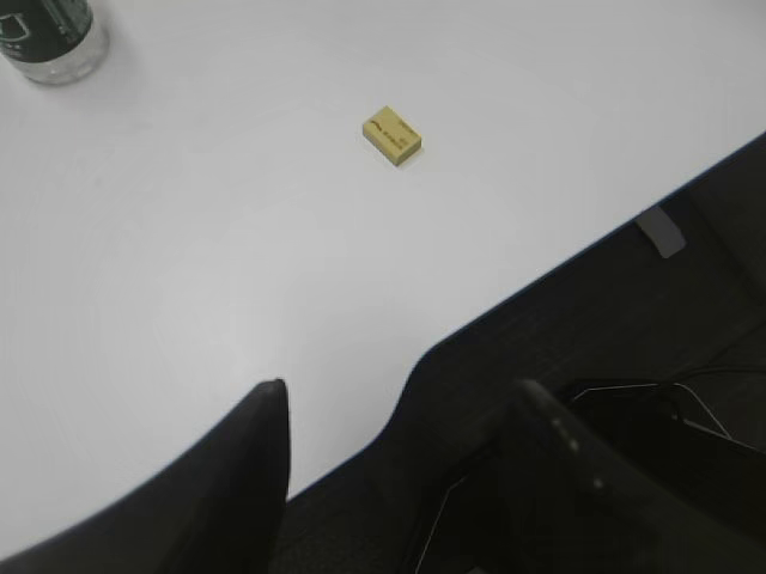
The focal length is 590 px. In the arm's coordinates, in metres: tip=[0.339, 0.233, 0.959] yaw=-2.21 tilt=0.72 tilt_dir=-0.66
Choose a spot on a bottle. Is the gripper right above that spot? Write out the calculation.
Bottle: pixel (54, 41)
Spot straight below the gripper: (373, 475)
Error right in the picture: about -0.186 m
Error up in the picture: about 0.224 m
Picture right, in the arm's axes = (cos(yaw), sin(yaw)) = (cos(-2.21), sin(-2.21)) = (-0.597, -0.803)
Picture up, in the arm's axes = (-sin(yaw), cos(yaw)) = (0.803, -0.597)
Move = error right * picture right + error up * picture up = -0.186 * (-0.597, -0.803) + 0.224 * (0.803, -0.597) = (0.291, 0.016) m
Target = tip + move = (0.339, 0.233) + (0.291, 0.016) = (0.630, 0.249) m
Length of the move = sqrt(0.291^2 + 0.016^2) = 0.291 m
Lined up (within 0.02 m)? 0.291 >= 0.02, so no
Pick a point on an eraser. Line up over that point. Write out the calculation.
Eraser: pixel (387, 130)
Spot straight below the gripper: (373, 475)
Error right in the picture: about 0.002 m
Error up in the picture: about 0.188 m
Picture right, in the arm's axes = (cos(yaw), sin(yaw)) = (cos(-2.21), sin(-2.21)) = (-0.597, -0.803)
Picture up, in the arm's axes = (-sin(yaw), cos(yaw)) = (0.803, -0.597)
Move = error right * picture right + error up * picture up = 0.002 * (-0.597, -0.803) + 0.188 * (0.803, -0.597) = (0.150, -0.114) m
Target = tip + move = (0.339, 0.233) + (0.150, -0.114) = (0.489, 0.119) m
Length of the move = sqrt(0.150^2 + (-0.114)^2) = 0.188 m
Lined up already (within 0.02 m)? 0.188 >= 0.02, so no
